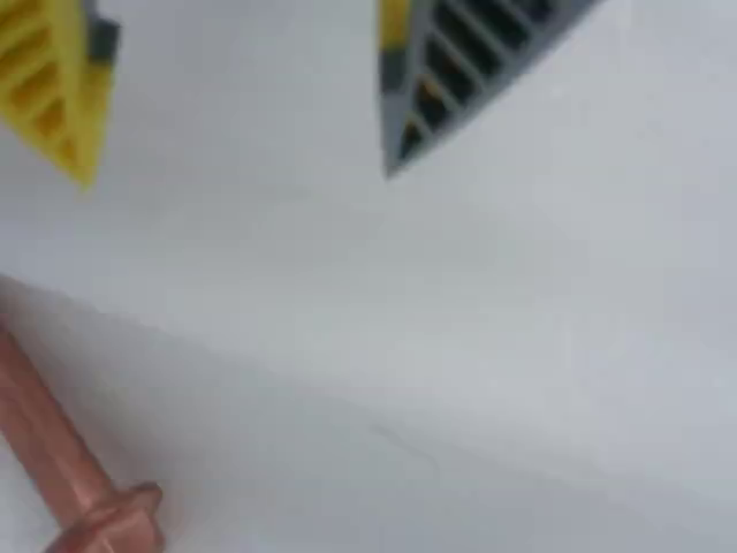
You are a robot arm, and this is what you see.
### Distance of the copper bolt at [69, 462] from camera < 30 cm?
yes

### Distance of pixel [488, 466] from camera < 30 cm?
yes

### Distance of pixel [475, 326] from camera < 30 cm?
yes

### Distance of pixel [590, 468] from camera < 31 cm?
yes

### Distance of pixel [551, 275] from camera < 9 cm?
no

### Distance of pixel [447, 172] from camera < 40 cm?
yes

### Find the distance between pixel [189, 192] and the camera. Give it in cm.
around 17.4 cm

